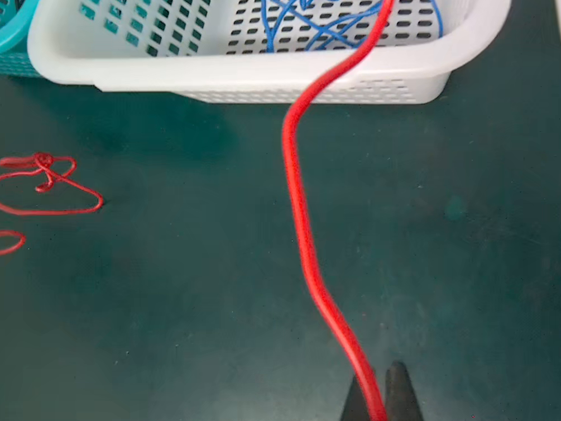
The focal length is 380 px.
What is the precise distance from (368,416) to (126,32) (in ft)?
0.911

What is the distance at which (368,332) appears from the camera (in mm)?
227

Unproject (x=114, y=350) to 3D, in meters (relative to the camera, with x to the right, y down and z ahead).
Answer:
(-0.109, 0.089, 0.315)

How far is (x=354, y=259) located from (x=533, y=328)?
109 mm

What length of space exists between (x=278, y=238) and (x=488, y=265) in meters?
0.138

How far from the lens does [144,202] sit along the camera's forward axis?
33.5 centimetres

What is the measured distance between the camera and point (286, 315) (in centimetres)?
25.6

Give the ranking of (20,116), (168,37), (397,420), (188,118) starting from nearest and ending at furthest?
1. (397,420)
2. (168,37)
3. (188,118)
4. (20,116)

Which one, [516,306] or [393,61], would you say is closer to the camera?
[393,61]

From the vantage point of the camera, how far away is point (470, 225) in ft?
0.683

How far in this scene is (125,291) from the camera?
322 mm

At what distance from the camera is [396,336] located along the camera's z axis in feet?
0.717

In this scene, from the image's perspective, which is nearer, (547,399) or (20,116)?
(547,399)

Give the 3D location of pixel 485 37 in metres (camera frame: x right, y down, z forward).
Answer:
(0.076, -0.061, 0.123)

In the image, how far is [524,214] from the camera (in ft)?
0.635

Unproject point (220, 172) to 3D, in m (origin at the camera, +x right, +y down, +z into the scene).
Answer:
(-0.042, -0.029, 0.306)

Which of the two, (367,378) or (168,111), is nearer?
(367,378)

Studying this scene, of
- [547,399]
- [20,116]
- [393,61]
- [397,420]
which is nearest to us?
[397,420]

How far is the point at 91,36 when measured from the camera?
26.2 centimetres

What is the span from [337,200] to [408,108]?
0.254ft

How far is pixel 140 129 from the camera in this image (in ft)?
1.170

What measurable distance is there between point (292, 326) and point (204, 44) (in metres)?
0.218

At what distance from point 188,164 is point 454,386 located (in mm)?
240
